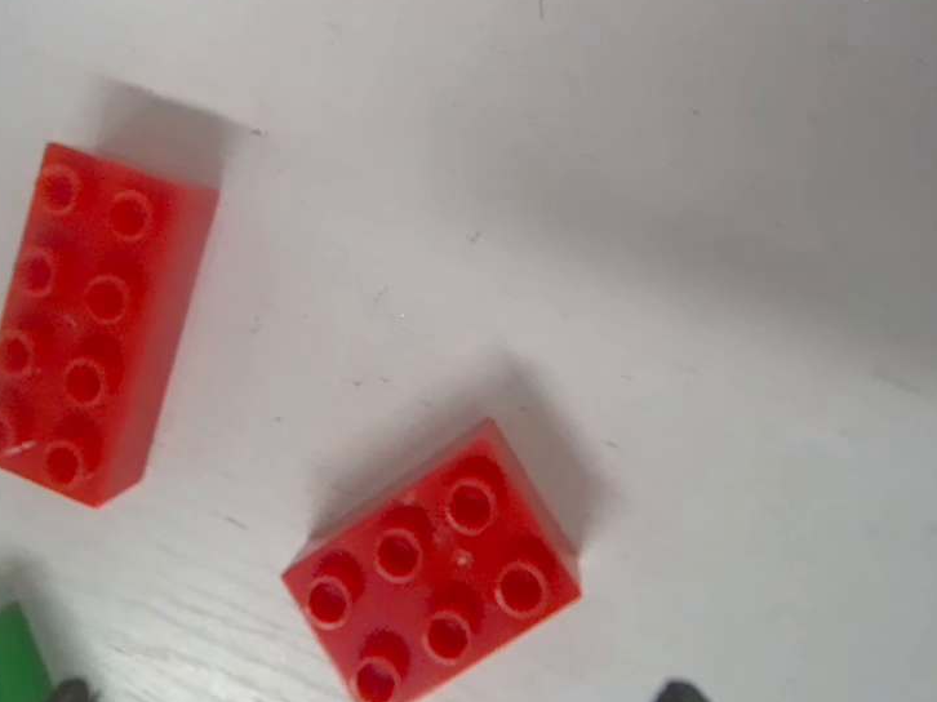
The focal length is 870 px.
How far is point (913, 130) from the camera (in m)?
0.16
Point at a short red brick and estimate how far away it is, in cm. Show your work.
Location: (433, 572)
Edges: (320, 643), (541, 503)
Apparent span = √((541 − 320)² + (643 − 503)²) = 262 px
Real span ≈ 5.0 cm
Depth = focal length × real span ÷ apparent span = 870 × 5.0 ÷ 262 = 16.6 cm
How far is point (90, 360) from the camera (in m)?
0.17
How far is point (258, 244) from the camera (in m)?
0.19
